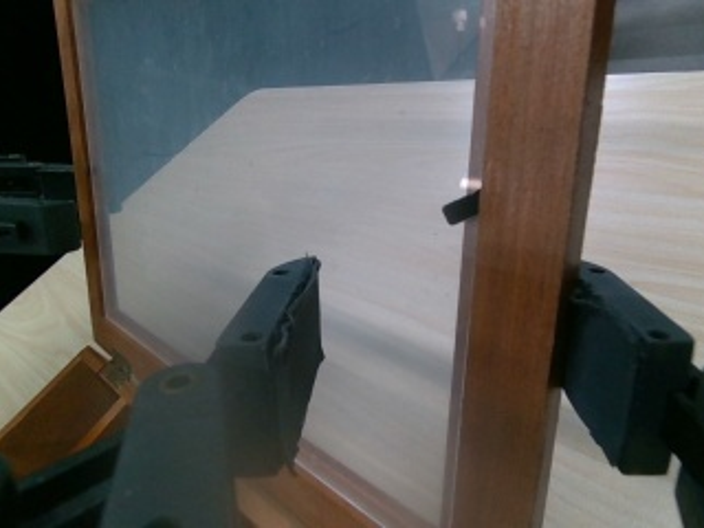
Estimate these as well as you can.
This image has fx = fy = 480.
Give me the range from the camera to the point at [82, 104]. (Unit: centimetres) Tell me briefly. It's roughly 23.6 centimeters from the lens.
Find the difference in distance from the camera, the point at [146, 155] versus the point at [262, 423]. (Unit: centimetres) Tell me briefly. Around 13.6 centimeters deeper.
distance camera the point at [51, 221]
(Unit: centimetres) Tell me briefly. Approximately 21.6 centimeters.
Calculate the distance from the point at [38, 229] to the point at [262, 423]. (Unit: centimetres) Tell me briefly. About 18.7 centimeters.
